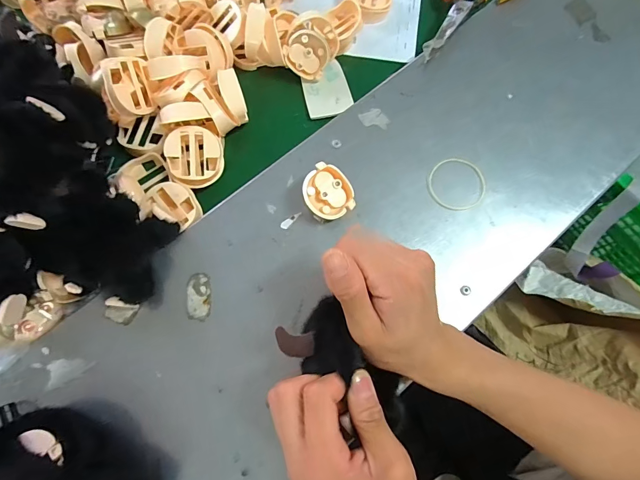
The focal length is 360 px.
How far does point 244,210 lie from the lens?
0.35m

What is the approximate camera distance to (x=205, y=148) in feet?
1.20

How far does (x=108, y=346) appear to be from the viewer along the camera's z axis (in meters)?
0.32

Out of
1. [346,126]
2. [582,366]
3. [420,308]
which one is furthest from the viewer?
[582,366]

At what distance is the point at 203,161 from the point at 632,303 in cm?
72.4

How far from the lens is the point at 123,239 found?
0.33 m

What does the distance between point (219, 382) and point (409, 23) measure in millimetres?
462

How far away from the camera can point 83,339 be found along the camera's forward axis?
1.044ft

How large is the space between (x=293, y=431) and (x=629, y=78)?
484 mm

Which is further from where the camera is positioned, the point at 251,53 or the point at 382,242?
the point at 251,53

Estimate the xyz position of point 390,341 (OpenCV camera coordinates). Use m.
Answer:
(0.046, 0.067, 0.237)

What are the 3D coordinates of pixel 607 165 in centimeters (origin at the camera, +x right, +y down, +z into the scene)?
(29.4, -7.7, 37.2)

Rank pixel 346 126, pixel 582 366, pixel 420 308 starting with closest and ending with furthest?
pixel 420 308
pixel 346 126
pixel 582 366

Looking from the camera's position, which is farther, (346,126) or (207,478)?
(346,126)

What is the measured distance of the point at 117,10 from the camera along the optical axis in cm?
39.0

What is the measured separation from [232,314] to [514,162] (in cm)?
31.5

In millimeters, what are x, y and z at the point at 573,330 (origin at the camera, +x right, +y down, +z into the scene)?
(425, 152, 609)

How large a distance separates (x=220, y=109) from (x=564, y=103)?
0.36 m

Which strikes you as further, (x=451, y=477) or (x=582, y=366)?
(x=582, y=366)

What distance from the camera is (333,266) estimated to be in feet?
0.75

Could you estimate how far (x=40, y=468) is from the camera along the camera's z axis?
246 mm

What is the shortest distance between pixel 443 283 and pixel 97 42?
430mm

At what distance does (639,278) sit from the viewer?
66.0 cm
